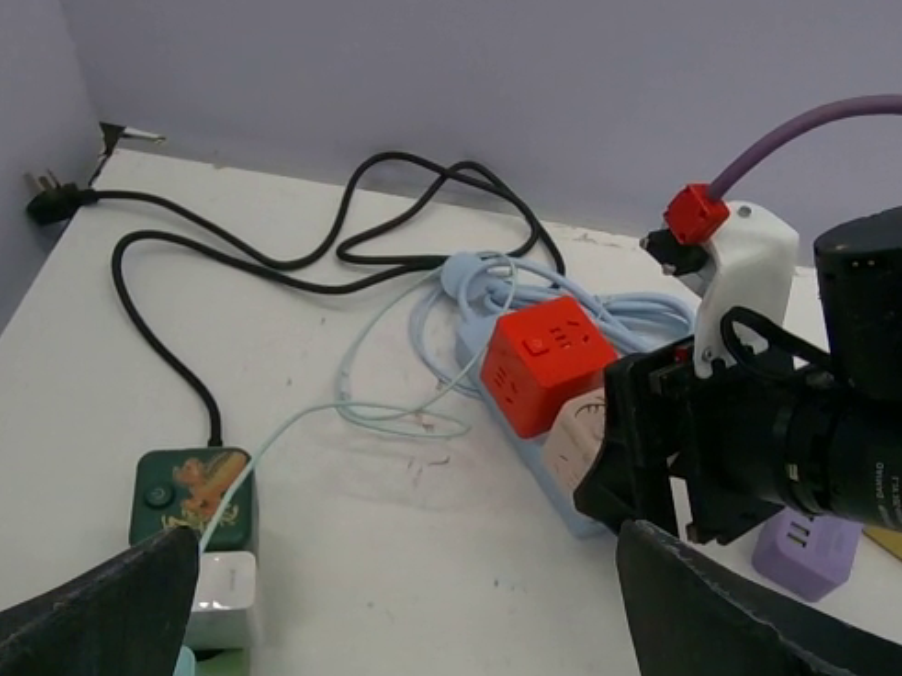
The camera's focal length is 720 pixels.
Does the purple power strip have to shift right or left so it's in the horizontal middle of the photo? left
To bring the red cube socket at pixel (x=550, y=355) to the purple power strip, is the motion to the right or to the left in the image? right
I need the image direction: is the red cube socket up or down from the purple power strip in this shot? up
